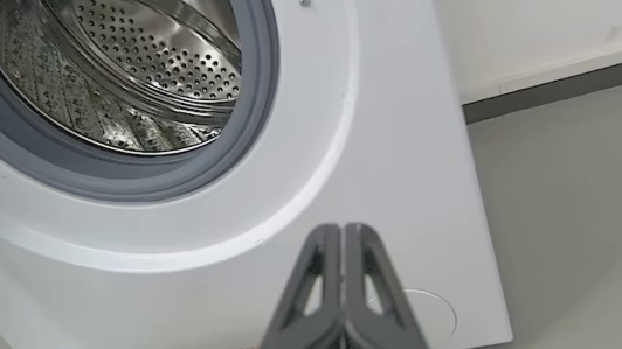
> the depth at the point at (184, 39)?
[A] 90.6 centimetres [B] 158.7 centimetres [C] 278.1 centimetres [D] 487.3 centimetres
[A]
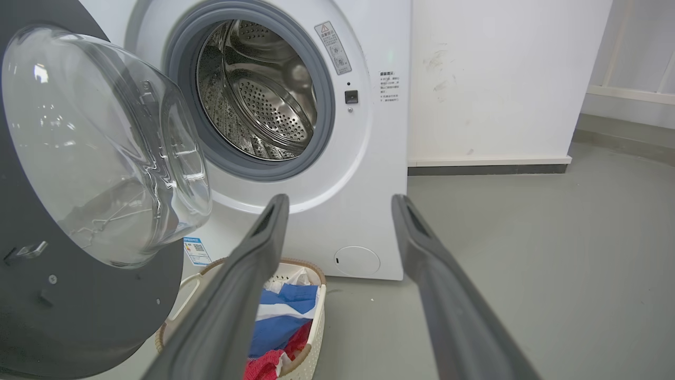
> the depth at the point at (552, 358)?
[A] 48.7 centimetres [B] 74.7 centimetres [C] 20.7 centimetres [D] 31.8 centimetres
[A]
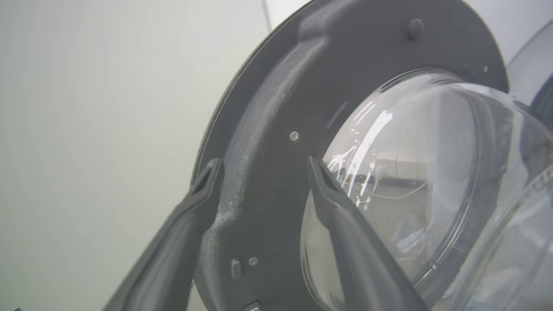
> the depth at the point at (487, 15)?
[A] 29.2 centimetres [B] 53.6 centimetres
[A]
